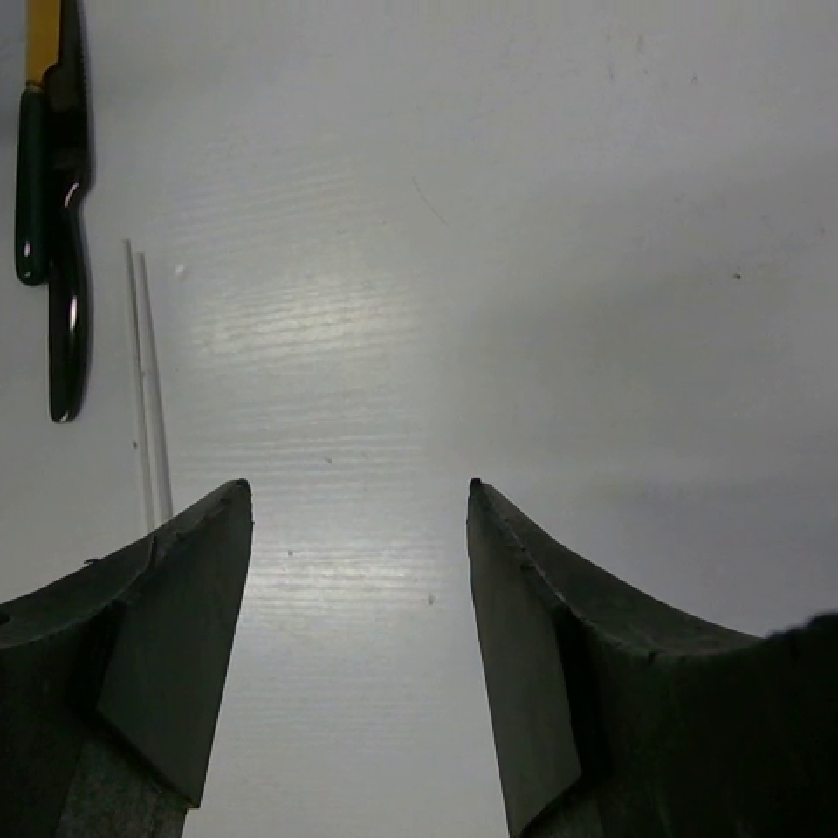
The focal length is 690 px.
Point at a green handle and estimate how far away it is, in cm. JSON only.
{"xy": [30, 236], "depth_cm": 28.9}
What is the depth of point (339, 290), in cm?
27.0
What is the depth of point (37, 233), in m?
0.289
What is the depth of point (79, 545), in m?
0.302
